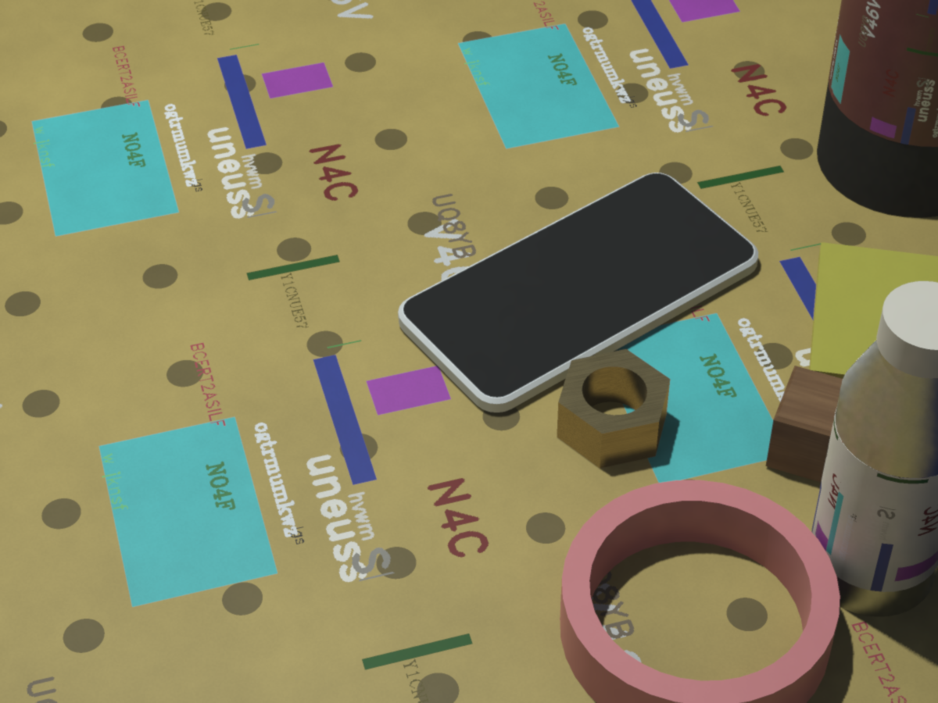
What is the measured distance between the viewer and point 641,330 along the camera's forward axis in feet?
2.548

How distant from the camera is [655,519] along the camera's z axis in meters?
0.698

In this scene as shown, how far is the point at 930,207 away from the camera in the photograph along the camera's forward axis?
82.4 centimetres

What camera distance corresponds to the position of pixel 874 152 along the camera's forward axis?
81.0 centimetres

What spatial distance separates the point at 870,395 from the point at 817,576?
80mm

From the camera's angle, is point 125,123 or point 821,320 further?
point 125,123

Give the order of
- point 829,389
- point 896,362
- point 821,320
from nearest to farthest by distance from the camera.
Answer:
point 896,362 → point 829,389 → point 821,320

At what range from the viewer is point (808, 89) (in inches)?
34.90

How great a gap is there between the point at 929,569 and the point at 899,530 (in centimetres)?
3.5

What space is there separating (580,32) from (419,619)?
0.342 metres

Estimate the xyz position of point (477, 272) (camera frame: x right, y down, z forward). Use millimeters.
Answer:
(3, -32, 795)

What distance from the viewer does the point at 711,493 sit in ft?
2.281

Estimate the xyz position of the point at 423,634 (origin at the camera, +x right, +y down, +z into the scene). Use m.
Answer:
(-0.016, 0.100, 0.683)

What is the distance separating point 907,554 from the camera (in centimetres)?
66.2

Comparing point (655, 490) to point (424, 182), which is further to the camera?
point (424, 182)

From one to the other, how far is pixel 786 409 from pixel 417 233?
0.190m

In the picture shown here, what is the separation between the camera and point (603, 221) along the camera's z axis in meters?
0.815
